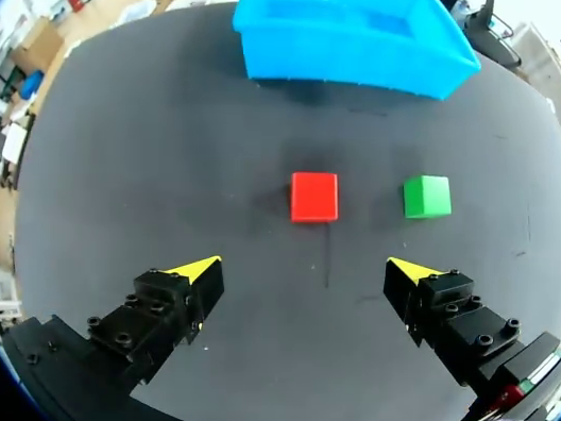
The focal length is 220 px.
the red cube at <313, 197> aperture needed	3.1 centimeters
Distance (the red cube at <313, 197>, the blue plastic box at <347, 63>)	12.2 centimeters
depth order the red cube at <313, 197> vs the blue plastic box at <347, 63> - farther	the blue plastic box
